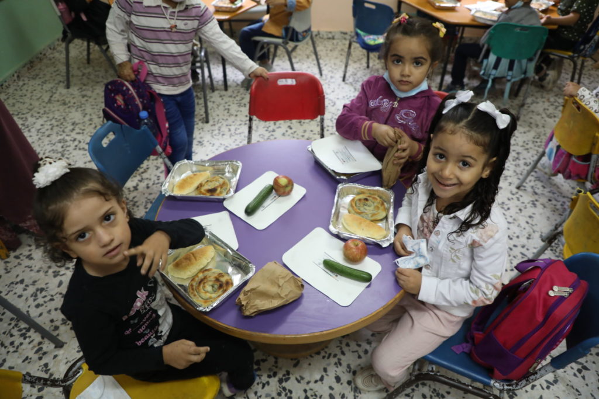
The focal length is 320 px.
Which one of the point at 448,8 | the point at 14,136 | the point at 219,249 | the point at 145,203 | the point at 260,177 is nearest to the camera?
the point at 219,249

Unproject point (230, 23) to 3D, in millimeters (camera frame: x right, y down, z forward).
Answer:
(-892, -2273, 4180)

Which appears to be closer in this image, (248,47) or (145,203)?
(145,203)

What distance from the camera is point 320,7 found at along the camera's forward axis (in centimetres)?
461

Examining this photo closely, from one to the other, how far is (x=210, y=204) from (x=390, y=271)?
73 centimetres

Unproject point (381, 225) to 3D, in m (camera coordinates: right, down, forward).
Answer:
(0.31, 0.10, 1.24)

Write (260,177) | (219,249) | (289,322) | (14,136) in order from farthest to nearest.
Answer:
(14,136)
(260,177)
(219,249)
(289,322)

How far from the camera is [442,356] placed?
1140mm

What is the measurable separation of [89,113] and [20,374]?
309 centimetres

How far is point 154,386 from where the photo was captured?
1.05 m

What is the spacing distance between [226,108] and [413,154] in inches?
97.4

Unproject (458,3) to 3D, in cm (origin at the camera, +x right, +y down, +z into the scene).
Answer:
(169, -208, 344)

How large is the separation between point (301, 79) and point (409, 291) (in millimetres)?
1360

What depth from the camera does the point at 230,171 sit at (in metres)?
1.46

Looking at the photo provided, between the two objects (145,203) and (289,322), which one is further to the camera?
(145,203)

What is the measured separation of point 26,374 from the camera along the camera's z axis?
3.29ft

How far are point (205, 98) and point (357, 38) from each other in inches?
72.2

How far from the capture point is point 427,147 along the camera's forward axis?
1.23 metres

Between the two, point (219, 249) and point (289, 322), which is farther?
point (219, 249)

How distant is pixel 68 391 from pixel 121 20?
186 cm

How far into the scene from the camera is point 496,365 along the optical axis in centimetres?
102

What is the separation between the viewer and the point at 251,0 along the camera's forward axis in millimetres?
3408

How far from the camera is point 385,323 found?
4.65ft
